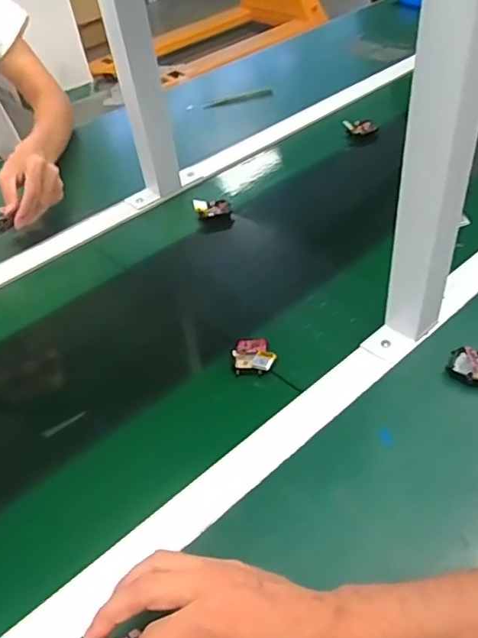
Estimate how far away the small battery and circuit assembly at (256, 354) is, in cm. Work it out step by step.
Edges: (231, 355), (277, 355)
Real size: about 4.7 cm
Size in pixels = 277 - 231 = 46 px
Focal length: about 550 px
Distance from the camera = focal length * real size / size in pixels = 550 * 4.7 / 46 = 56.2 cm
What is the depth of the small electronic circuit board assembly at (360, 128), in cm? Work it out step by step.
Edges: (344, 128), (377, 127)
Real size: about 5.3 cm
Size in pixels = sqrt((377 - 344)^2 + (128 - 127)^2) = 33 px
Distance from the camera = focal length * real size / size in pixels = 550 * 5.3 / 33 = 88.3 cm
